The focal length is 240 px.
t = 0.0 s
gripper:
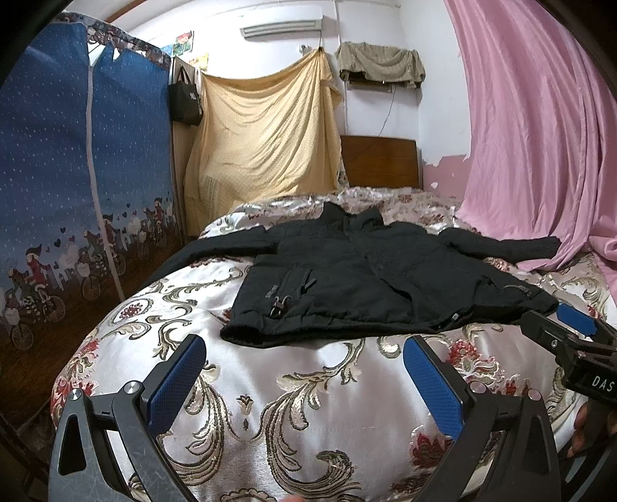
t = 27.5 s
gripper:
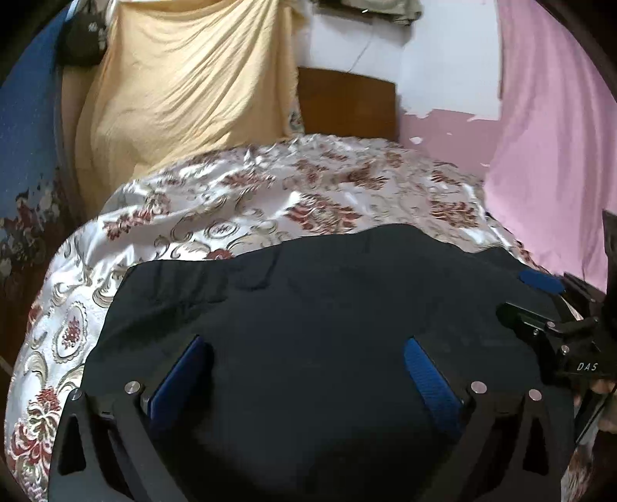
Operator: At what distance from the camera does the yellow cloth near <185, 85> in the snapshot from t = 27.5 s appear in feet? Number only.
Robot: 2.4
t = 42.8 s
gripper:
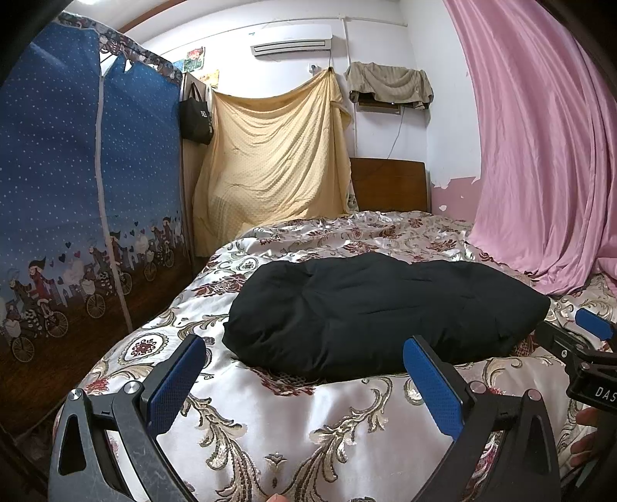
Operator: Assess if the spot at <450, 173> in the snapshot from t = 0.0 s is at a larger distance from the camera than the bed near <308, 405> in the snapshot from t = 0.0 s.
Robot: yes
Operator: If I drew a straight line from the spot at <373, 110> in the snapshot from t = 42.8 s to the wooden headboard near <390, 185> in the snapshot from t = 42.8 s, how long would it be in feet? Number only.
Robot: 2.5
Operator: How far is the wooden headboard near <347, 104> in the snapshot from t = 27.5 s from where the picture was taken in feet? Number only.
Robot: 4.2
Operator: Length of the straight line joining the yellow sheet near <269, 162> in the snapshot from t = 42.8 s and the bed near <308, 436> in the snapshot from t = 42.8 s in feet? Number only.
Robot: 5.7
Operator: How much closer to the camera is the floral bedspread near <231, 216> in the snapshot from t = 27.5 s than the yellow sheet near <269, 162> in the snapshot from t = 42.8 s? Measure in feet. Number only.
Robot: 3.9
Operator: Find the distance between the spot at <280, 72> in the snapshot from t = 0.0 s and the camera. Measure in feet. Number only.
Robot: 5.0
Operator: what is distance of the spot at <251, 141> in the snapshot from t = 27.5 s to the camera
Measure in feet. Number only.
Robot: 3.4
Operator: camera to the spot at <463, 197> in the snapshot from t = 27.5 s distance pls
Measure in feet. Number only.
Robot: 2.0
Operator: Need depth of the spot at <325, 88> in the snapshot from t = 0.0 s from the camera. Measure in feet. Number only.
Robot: 5.3
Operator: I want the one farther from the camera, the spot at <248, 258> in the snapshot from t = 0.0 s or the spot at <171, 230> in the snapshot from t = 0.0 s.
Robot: spot at <171, 230> in the snapshot from t = 0.0 s
